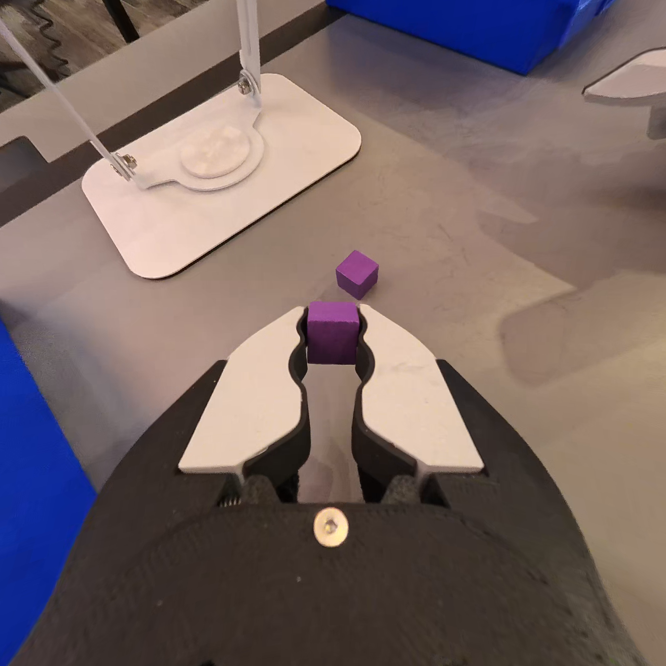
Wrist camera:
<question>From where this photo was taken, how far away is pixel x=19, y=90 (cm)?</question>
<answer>172.7 cm.</answer>
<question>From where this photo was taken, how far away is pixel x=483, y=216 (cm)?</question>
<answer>20.9 cm.</answer>
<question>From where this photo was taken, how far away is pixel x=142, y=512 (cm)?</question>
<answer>5.4 cm.</answer>
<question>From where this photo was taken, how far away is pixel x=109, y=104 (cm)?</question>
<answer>30.9 cm.</answer>
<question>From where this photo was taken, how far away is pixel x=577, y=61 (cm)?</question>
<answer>26.4 cm.</answer>
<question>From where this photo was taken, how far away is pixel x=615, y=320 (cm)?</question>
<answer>17.1 cm.</answer>
